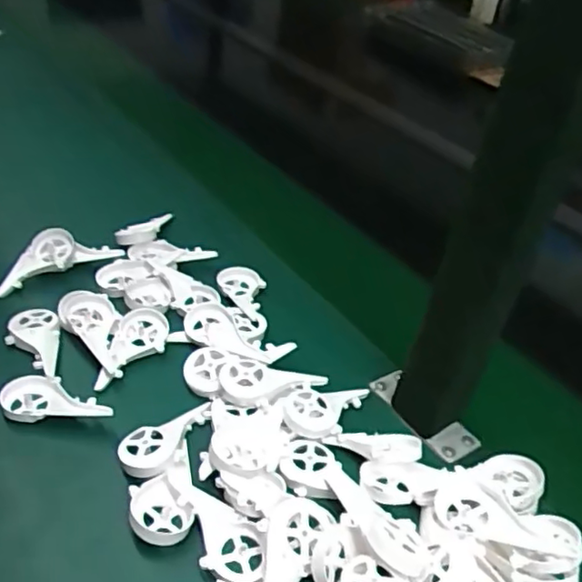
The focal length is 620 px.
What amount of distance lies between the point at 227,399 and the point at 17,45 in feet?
2.70

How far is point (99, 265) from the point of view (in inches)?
25.07

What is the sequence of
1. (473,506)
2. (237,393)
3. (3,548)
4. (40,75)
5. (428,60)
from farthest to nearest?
(428,60) > (40,75) > (237,393) > (473,506) > (3,548)

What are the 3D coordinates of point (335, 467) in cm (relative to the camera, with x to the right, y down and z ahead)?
(3.4, 13.7, 47.7)

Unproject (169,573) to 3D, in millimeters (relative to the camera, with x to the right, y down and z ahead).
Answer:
(-79, 185, 397)

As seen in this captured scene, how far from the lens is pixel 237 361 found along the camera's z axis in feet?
1.73

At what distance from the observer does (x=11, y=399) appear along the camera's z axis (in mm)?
486

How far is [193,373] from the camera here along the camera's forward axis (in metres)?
0.53

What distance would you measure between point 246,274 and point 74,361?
0.20m

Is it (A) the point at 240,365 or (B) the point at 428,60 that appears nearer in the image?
(A) the point at 240,365

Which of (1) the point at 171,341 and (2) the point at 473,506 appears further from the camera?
(1) the point at 171,341

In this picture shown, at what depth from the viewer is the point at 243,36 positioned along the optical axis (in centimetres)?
145.7

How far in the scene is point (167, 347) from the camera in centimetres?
56.4

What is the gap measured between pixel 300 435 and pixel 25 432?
0.708 ft

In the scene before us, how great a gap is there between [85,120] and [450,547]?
81.7 cm

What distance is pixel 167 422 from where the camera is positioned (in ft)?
1.60

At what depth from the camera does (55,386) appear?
505 mm

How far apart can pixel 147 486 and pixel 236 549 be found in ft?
0.26

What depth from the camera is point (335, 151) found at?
1934 millimetres

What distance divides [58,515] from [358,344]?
0.30m

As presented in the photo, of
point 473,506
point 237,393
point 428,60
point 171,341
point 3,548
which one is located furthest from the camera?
point 428,60

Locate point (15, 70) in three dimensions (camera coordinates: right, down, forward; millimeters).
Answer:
(-445, -355, 994)

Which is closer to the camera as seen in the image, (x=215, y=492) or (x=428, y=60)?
(x=215, y=492)
